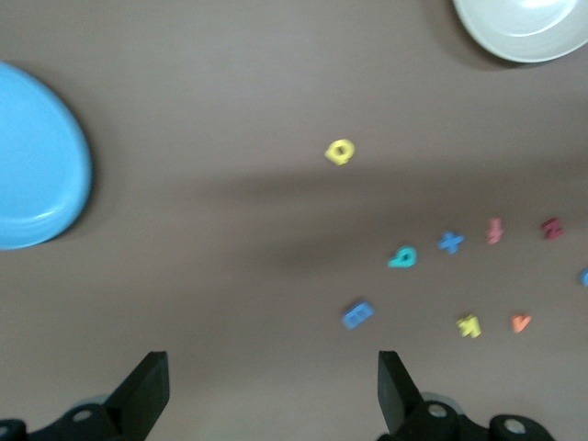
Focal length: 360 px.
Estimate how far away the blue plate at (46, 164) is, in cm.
38.6
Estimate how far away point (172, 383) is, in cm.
49.0
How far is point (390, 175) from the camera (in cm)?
43.2
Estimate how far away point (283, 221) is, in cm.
43.8
